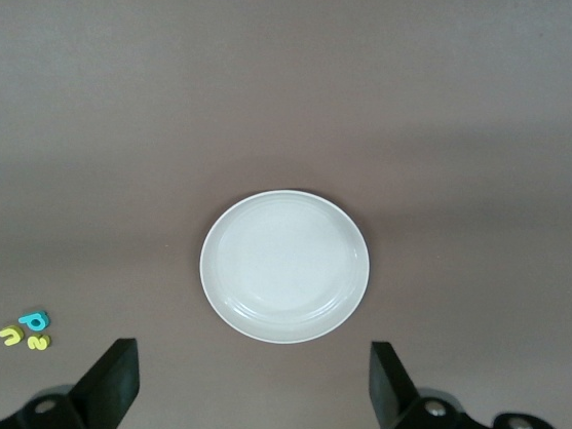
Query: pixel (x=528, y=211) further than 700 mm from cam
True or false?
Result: false
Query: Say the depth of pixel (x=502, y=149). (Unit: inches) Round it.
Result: 18 in
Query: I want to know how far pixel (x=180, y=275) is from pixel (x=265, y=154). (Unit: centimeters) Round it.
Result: 19 cm
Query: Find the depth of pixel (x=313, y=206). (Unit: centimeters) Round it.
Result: 46 cm
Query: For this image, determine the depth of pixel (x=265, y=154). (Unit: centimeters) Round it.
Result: 45 cm
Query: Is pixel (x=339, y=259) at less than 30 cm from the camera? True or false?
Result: false
